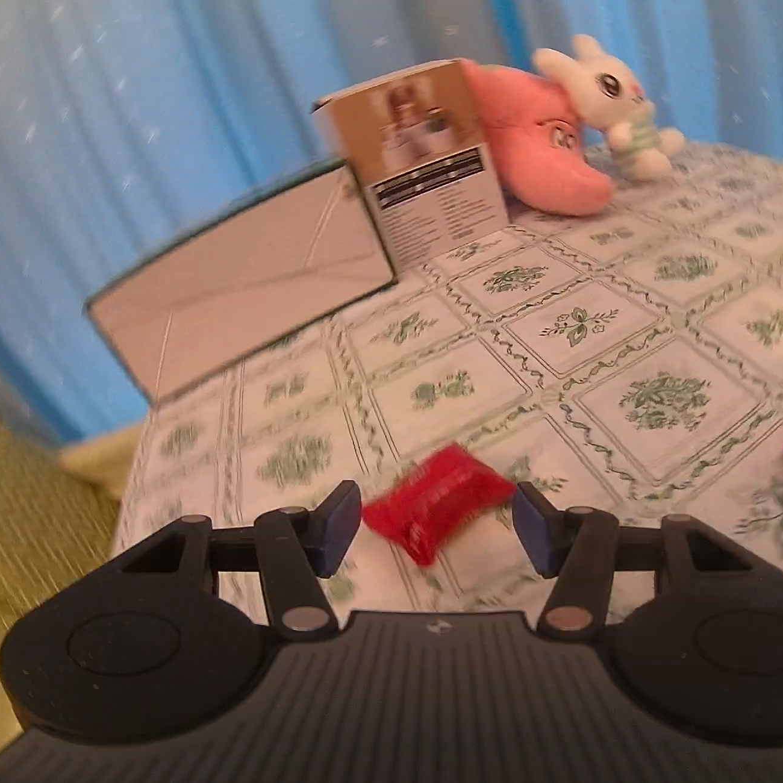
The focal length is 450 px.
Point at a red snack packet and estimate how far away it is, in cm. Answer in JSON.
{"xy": [450, 485], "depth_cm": 19.1}
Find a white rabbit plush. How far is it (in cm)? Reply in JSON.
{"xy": [605, 91], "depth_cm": 37.9}
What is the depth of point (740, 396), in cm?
20.4
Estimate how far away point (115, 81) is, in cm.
45.7
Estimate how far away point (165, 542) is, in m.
0.077
